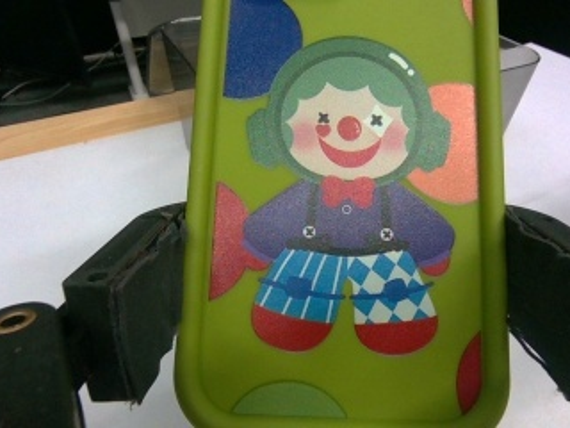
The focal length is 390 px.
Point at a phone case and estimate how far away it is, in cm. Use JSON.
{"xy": [342, 330], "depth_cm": 8.1}
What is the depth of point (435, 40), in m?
0.09
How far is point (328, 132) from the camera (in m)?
0.09
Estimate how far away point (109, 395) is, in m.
0.06
